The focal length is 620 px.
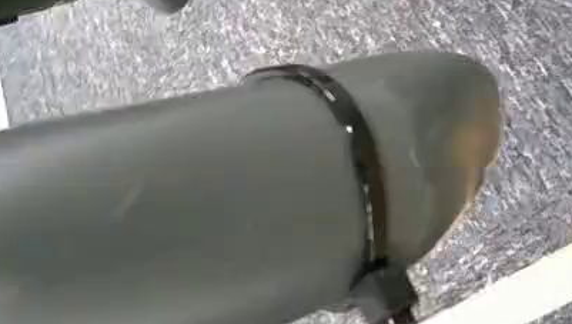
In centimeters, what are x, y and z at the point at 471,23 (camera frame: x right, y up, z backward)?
(19.6, 14.8, -66.0)

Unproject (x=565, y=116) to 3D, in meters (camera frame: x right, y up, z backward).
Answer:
(0.261, 0.044, -0.589)

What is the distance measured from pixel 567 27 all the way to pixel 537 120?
0.302ft

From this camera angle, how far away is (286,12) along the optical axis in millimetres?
843

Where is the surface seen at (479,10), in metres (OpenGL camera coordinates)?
(0.204, 0.160, -0.654)

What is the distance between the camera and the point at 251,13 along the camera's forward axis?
889 millimetres

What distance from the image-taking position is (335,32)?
0.782m

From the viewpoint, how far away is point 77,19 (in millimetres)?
1230

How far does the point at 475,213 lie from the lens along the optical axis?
2.112 feet

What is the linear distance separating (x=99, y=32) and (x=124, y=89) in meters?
0.157

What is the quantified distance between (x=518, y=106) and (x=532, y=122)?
0.069 ft

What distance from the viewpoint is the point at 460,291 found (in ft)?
2.130

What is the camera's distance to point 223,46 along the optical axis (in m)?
0.926

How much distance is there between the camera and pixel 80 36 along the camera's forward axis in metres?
1.218

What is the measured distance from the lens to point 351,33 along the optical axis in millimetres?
766
